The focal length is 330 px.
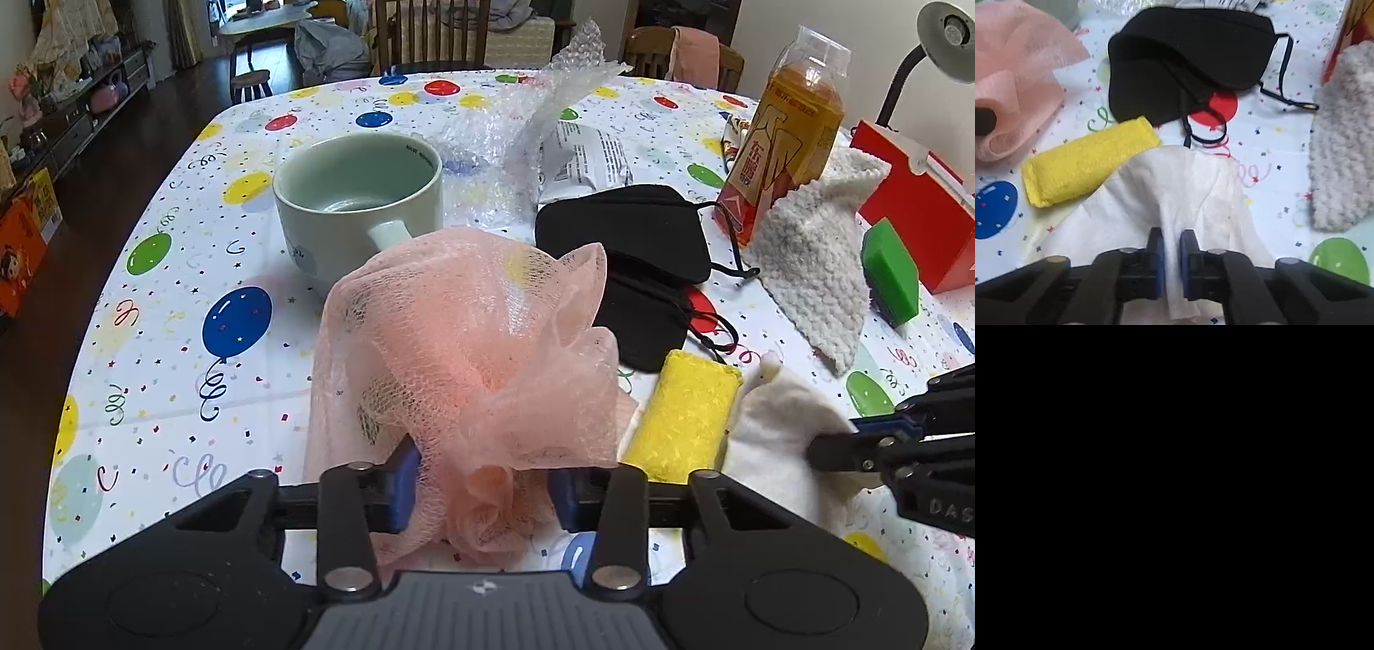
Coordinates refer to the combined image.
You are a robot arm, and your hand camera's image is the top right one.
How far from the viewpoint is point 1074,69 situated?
0.267 m

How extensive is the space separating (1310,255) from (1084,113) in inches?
7.15

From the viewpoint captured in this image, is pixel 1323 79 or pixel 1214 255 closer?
pixel 1214 255

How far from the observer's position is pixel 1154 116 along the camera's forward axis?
0.233 metres

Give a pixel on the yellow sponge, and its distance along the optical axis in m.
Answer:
(1087, 166), 0.189 m

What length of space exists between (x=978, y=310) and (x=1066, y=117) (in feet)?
0.630

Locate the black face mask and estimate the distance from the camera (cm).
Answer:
(1194, 55), 24.6 cm

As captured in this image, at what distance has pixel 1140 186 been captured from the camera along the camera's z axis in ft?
0.518

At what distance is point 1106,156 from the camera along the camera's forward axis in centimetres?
19.4

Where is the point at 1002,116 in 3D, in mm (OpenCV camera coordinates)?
(-102, -27, 178)

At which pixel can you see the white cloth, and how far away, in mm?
[1181, 193], 152 mm

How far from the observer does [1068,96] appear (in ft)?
0.819

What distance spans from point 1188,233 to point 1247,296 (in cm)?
6.1

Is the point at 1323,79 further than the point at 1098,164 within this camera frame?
Yes

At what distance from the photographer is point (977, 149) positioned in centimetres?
17.8

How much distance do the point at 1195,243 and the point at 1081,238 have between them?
0.069m

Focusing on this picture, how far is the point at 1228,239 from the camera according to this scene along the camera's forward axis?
6.00 inches

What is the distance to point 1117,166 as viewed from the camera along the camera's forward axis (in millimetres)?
191

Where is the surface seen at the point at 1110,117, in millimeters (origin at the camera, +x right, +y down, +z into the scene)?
(-46, -32, 236)

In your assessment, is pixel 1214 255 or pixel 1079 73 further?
pixel 1079 73
